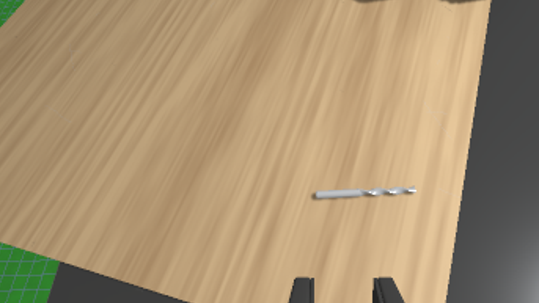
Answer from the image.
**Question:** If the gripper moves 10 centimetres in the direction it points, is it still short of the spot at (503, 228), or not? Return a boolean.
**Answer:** false

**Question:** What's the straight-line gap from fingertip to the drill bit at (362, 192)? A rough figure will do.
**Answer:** 8 centimetres

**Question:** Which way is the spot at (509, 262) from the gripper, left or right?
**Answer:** right

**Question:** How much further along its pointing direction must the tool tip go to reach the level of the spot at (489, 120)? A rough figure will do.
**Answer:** 11 centimetres

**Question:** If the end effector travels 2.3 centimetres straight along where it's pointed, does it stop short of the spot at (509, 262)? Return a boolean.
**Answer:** true

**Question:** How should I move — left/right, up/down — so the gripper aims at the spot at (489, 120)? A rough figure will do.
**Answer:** right by 9 centimetres / up by 4 centimetres

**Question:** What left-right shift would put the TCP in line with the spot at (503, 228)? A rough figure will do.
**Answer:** right by 8 centimetres

